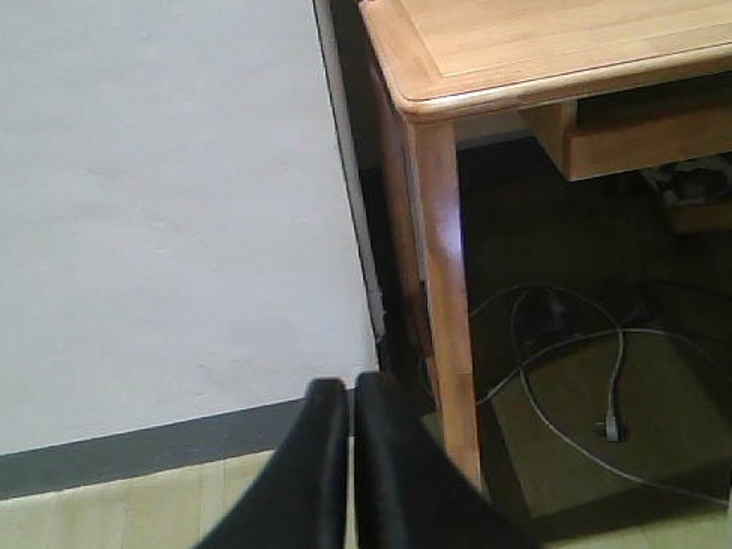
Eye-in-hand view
The point at 302,311 lies at roughly 113.7 cm from the camera.
The 3D distance between the point at 186,186 and the point at 713,447 comes to 91.3 cm.
Of the two, the point at 713,447 and the point at 480,204, the one nearest the camera is the point at 713,447.
Relative to the camera, the point at 170,258 sits at a depth of 104.5 cm.
